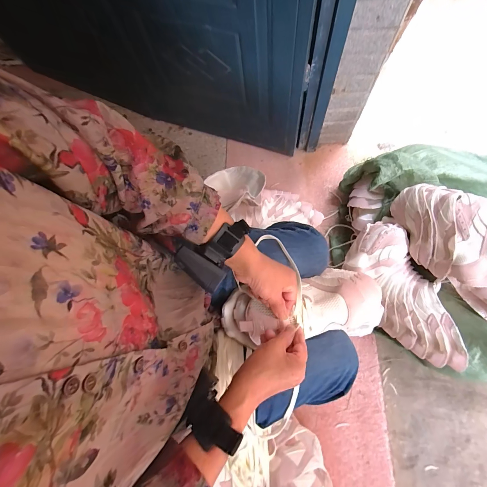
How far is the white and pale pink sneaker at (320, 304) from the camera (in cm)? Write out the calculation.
Opposite edges: (221, 315), (381, 299)
Real size across the view ≈ 27.5 cm
Size in pixels = √((381 − 221)² + (315 − 299)²) = 161 px
Focal length ≈ 260 px
Distance = focal length × real size / size in pixels = 260 × 27.5 / 161 = 44.4 cm
